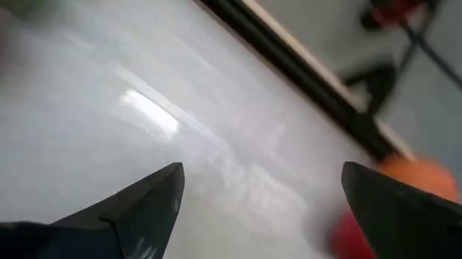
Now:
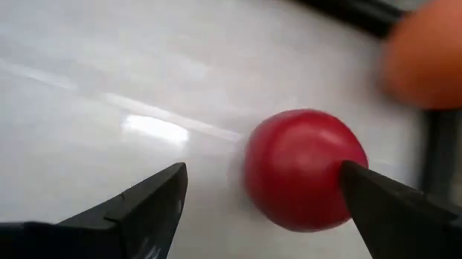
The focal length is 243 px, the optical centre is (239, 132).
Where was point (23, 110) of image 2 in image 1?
[153, 159]
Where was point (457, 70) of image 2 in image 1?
hidden
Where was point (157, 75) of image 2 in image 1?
[236, 159]
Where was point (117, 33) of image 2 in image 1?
[221, 124]
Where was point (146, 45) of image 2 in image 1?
[236, 137]
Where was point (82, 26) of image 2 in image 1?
[201, 113]
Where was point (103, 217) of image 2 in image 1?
on the gripper
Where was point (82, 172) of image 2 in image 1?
hidden
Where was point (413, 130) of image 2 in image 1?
hidden
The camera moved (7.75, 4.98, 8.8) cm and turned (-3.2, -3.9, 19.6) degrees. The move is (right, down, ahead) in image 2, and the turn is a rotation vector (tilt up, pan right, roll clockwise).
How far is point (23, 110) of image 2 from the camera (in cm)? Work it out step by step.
Same point in image 1: (153, 159)
Lens distortion: small
With the camera's turn undone = (153, 159) rotated by (3.2, 3.9, -19.6) degrees = (183, 169)
Disparity in x = 183 - 23 = 160 px
Pixels from centre = 183 - 239 = -56 px
Depth = (focal length * move right - pixels from centre * move ahead) / disparity = (243 * 7.75 - (-56) * 8.8) / 160 = (1883.25 - (-492.8)) / 160 = 2376.05 / 160 = 14.9 cm
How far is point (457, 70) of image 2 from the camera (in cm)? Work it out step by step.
Same point in image 1: hidden, so can't triangulate
Estimated depth ~ 14.5 cm
